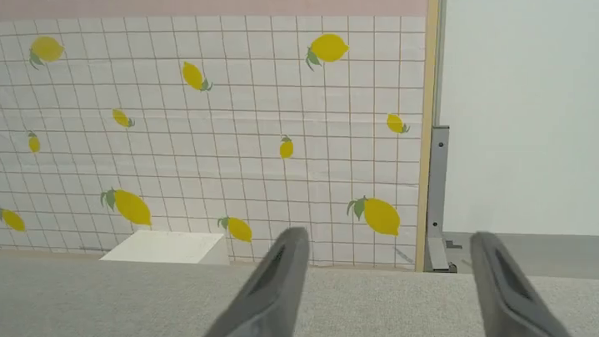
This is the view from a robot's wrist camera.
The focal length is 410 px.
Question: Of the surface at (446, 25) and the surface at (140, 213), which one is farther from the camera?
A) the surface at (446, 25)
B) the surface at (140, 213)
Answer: B

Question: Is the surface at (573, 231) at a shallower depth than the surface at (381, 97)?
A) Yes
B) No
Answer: B

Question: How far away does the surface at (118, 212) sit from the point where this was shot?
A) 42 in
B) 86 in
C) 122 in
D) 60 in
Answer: A

